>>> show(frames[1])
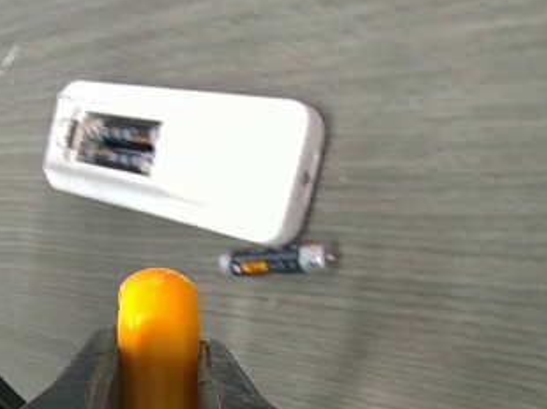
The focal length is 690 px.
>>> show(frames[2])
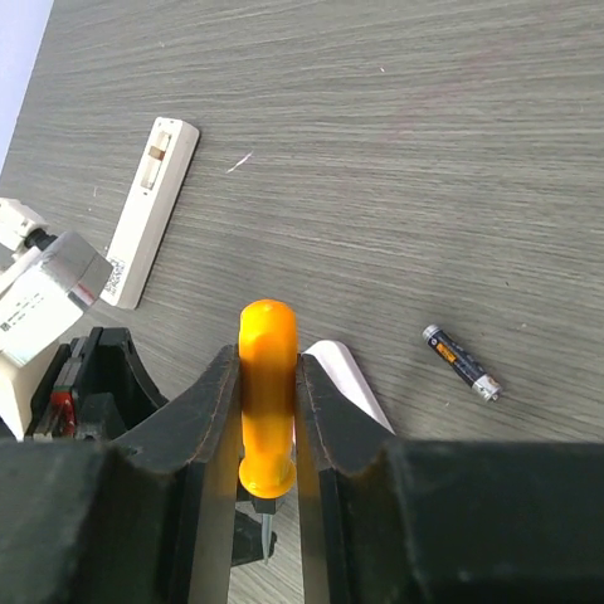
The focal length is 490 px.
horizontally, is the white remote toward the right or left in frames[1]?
Left.
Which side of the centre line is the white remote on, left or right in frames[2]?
Left.
